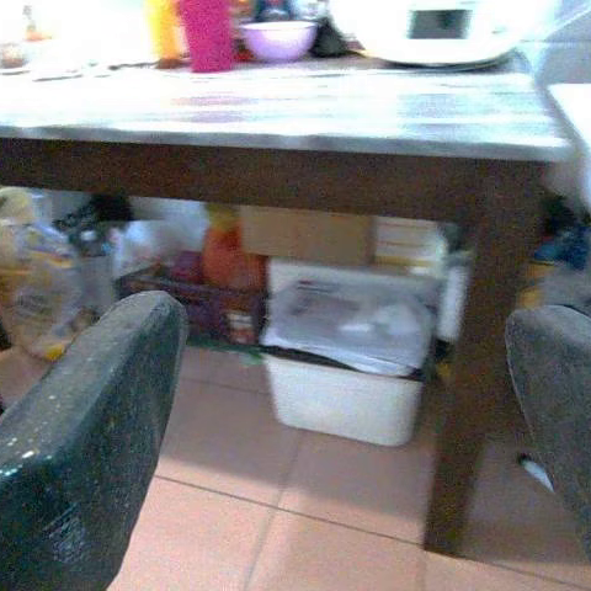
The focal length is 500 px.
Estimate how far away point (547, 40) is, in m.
0.983
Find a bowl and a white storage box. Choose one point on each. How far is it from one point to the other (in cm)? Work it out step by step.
Bowl: pixel (280, 40), depth: about 91.5 cm
White storage box: pixel (345, 403), depth: about 99.1 cm
Offset in the image plane: about 69.4 cm
Depth offset = 99.1 - 91.5 = 7.6 cm
Total distance = sqrt(offset in the image plane^2 + depth offset^2) = sqrt(69.4^2 + 7.6^2) = 69.8 cm
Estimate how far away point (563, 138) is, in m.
0.457
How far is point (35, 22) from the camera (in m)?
1.193
